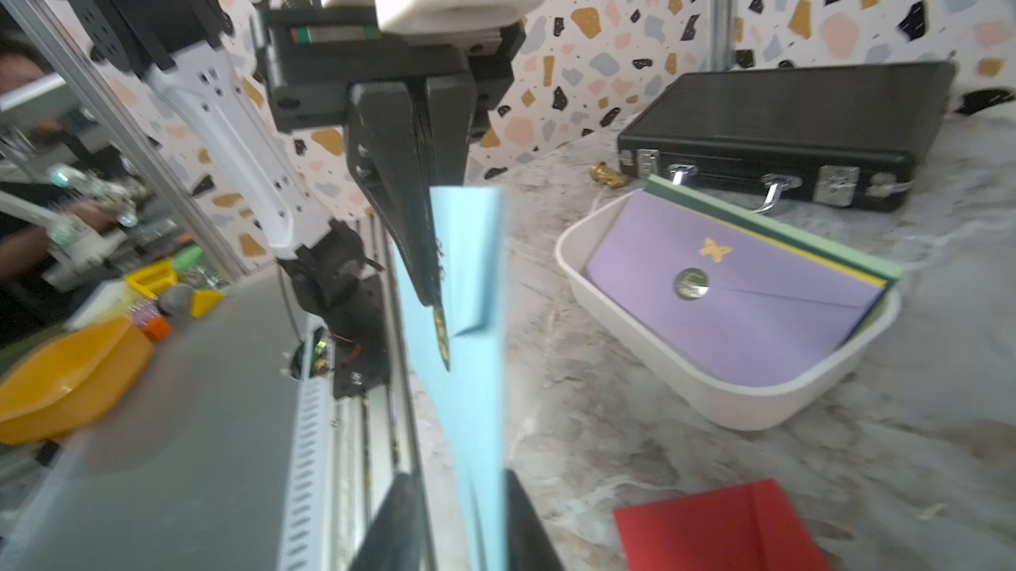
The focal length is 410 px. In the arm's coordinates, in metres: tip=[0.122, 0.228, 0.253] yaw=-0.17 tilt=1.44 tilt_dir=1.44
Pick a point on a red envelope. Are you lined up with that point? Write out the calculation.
Red envelope: pixel (726, 560)
Going straight down, the gripper lands: below the picture
Gap right in the picture ~ 0.099 m
Gap up in the picture ~ 0.064 m
Picture right, in the arm's axes = (cos(yaw), sin(yaw)) = (cos(-0.17), sin(-0.17)) = (0.986, -0.169)
Picture up, in the arm's axes = (-sin(yaw), cos(yaw)) = (0.169, 0.986)
Move = gap right * picture right + gap up * picture up = 0.099 * (0.986, -0.169) + 0.064 * (0.169, 0.986) = (0.108, 0.046) m
Goal = tip + move = (0.122, 0.228) + (0.108, 0.046) = (0.230, 0.274) m
Length of the move = sqrt(0.108**2 + 0.046**2) = 0.117 m
Lined up (within 0.02 m)? 0.117 >= 0.02, so no
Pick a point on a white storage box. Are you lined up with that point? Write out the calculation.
White storage box: pixel (742, 407)
Going straight down, the gripper lands: below the picture
Gap right in the picture ~ 0.140 m
Gap up in the picture ~ 0.129 m
Picture right, in the arm's axes = (cos(yaw), sin(yaw)) = (cos(-0.17), sin(-0.17)) = (0.986, -0.169)
Picture up, in the arm's axes = (-sin(yaw), cos(yaw)) = (0.169, 0.986)
Move = gap right * picture right + gap up * picture up = 0.140 * (0.986, -0.169) + 0.129 * (0.169, 0.986) = (0.160, 0.104) m
Goal = tip + move = (0.122, 0.228) + (0.160, 0.104) = (0.282, 0.332) m
Length of the move = sqrt(0.160**2 + 0.104**2) = 0.191 m
Lined up (within 0.02 m)? 0.191 >= 0.02, so no
